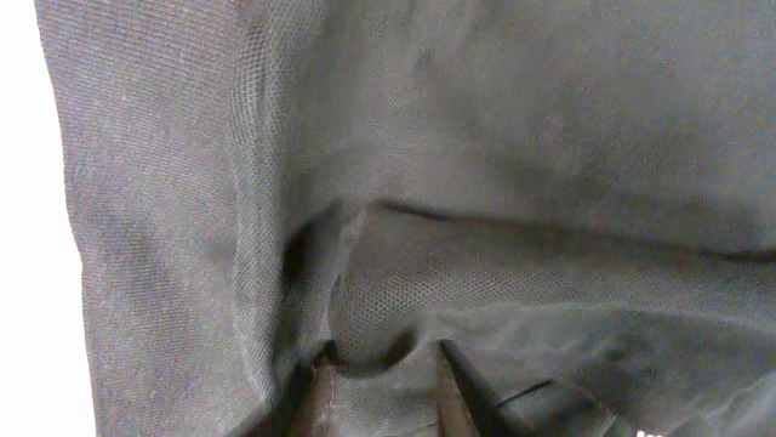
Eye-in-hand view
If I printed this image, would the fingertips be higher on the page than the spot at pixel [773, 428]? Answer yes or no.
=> Yes.
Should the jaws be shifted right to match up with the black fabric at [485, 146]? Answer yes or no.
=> yes
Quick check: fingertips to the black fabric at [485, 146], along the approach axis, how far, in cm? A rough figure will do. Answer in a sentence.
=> In the pointing direction, the distance still to close between the jaws and the black fabric at [485, 146] is 5 centimeters.
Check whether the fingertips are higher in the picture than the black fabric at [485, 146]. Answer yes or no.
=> No.
